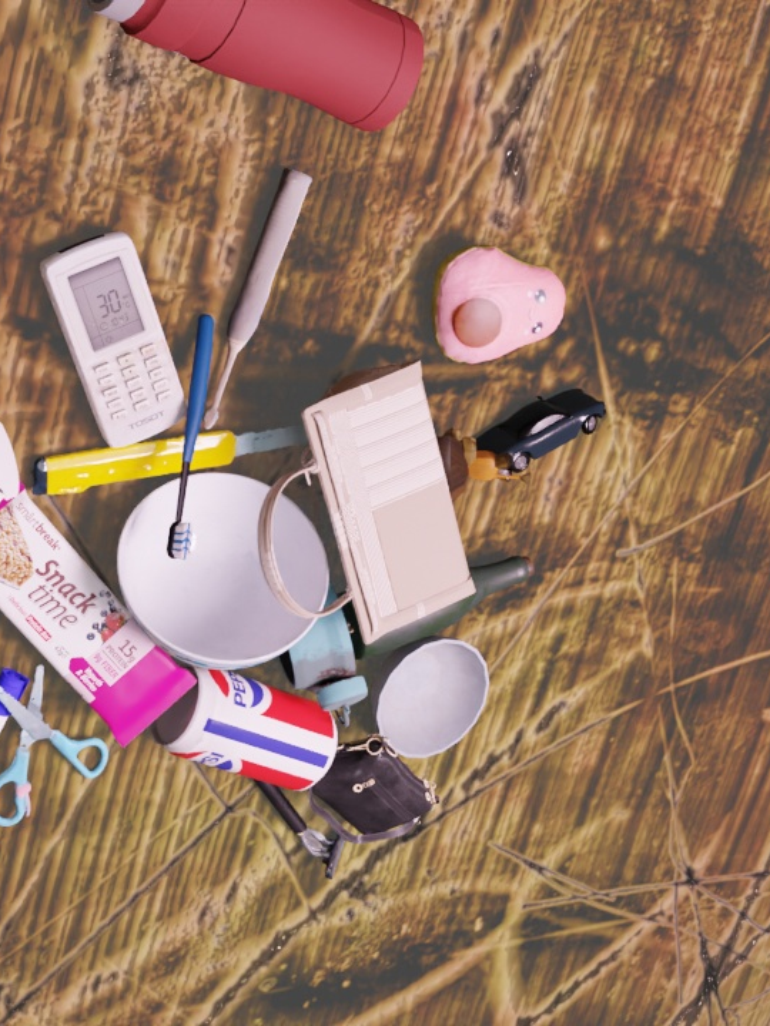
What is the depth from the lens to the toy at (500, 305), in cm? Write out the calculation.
Opposite edges: (434, 304), (566, 304)
Real span parallel to the image plane ≈ 9.8 cm
Apparent span = 566 - 434 = 132 px
Focal length ≈ 1310 px
Distance = focal length × real span / apparent span = 1310 × 9.8 / 132 = 97.3 cm
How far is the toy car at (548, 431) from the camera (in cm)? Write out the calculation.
Opposite edges: (494, 463), (602, 402)
Real span parallel to the image plane ≈ 9.8 cm
Apparent span = √((602 - 494)² + (463 - 402)²) = 124 px
Distance = focal length × real span / apparent span = 1310 × 9.8 / 124 = 103.5 cm
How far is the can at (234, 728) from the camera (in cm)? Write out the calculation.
Opposite edges: (168, 708), (333, 759)
Real span parallel to the image plane ≈ 13.0 cm
Apparent span = √((333 - 168)² + (759 - 708)²) = 173 px
Distance = focal length × real span / apparent span = 1310 × 13.0 / 173 = 98.4 cm
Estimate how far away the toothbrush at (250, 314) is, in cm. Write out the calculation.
Opposite edges: (299, 171), (205, 428)
Real span parallel to the image plane ≈ 18.7 cm
Apparent span = √((299 - 205)² + (428 - 171)²) = 274 px
Distance = focal length × real span / apparent span = 1310 × 18.7 / 274 = 89.4 cm
